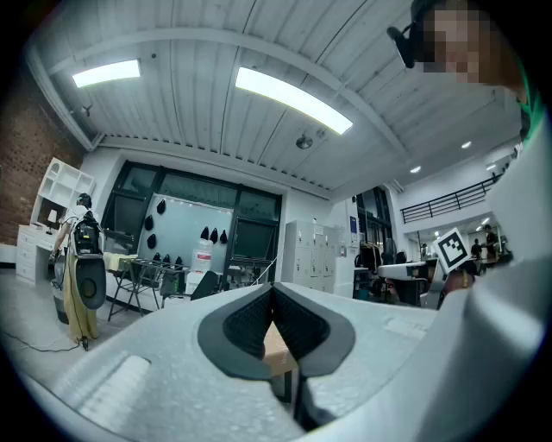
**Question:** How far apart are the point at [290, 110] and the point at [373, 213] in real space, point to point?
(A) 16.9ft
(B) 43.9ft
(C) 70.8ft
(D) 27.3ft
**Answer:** A

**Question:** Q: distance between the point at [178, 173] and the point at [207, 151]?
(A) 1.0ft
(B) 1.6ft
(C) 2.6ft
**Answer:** C

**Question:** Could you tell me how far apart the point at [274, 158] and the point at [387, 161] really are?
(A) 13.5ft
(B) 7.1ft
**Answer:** B

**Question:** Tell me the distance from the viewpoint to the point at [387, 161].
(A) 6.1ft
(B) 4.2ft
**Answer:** A

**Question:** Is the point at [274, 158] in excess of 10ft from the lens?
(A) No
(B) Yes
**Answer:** A

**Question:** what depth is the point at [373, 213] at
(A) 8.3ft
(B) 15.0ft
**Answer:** B

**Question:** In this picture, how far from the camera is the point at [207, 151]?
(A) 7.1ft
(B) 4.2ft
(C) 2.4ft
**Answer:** A

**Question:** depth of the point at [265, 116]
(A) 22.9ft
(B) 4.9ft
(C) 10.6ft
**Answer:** B

